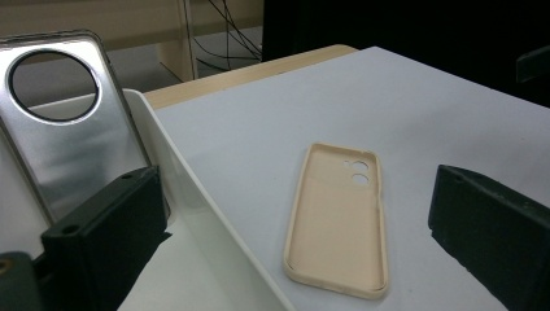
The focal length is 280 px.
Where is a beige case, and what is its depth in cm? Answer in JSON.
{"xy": [335, 249], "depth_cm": 23.7}
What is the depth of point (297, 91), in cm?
45.5
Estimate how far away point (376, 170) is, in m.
0.32
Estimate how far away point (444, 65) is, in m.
1.06
